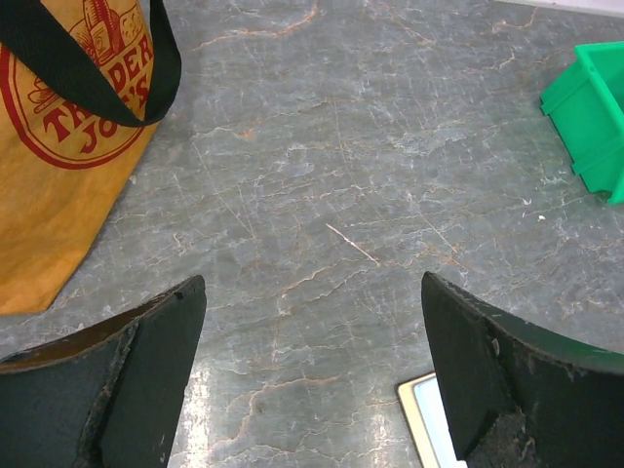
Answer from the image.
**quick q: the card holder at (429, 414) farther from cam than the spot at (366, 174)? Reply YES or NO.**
NO

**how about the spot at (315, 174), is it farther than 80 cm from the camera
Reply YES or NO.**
NO

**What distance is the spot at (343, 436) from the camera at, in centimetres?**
33.2

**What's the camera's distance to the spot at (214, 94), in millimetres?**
432

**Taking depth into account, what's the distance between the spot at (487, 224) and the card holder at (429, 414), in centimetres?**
21.3

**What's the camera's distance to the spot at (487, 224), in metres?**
0.427

